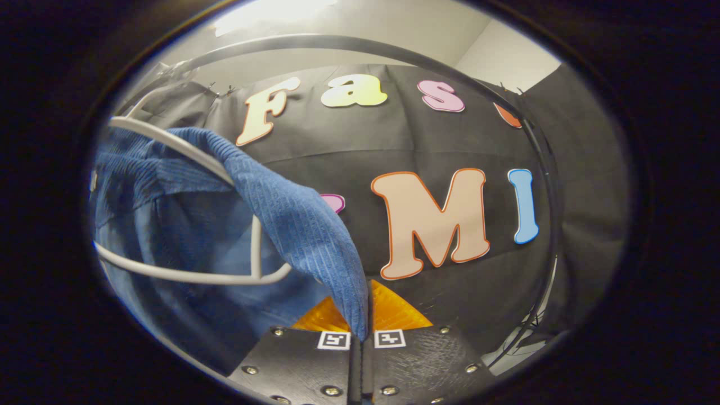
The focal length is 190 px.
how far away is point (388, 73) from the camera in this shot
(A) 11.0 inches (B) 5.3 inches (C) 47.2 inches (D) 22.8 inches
D
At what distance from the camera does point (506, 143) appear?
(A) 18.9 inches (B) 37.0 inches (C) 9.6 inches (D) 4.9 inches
A
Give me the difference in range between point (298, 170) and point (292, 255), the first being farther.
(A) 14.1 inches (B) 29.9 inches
A
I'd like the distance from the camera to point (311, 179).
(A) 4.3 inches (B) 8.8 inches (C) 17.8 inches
C
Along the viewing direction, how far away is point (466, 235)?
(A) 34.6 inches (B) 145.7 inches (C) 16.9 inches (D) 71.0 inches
C
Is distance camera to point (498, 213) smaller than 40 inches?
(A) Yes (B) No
A
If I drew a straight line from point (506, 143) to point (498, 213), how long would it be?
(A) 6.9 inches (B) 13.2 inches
B
